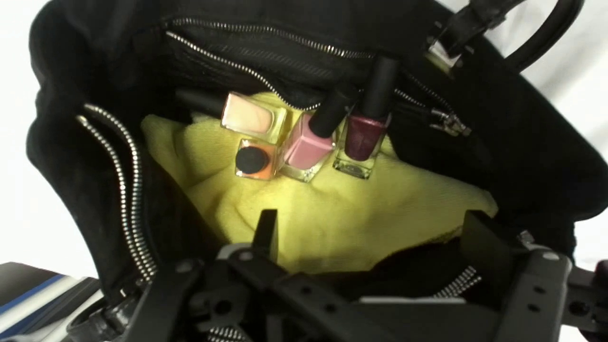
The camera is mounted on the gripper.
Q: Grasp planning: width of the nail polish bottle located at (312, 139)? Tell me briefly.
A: Looks like 2.9 cm.
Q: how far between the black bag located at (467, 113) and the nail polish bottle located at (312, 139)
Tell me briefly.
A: Approximately 9.4 cm.
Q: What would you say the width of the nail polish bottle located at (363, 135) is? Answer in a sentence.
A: That'd be about 2.5 cm.
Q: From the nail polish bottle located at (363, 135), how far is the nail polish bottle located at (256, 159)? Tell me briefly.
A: Best guess: 7.0 cm.
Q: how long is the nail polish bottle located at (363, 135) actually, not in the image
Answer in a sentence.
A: That's around 8.1 cm.
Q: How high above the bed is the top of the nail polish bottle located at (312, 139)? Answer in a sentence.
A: It reaches 6.5 cm.
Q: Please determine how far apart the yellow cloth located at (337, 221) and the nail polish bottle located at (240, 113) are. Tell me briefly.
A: About 10.3 cm.
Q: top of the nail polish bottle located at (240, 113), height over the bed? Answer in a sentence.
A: It reaches 5.2 cm.
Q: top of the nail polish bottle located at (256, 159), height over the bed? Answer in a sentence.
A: It reaches 8.4 cm.
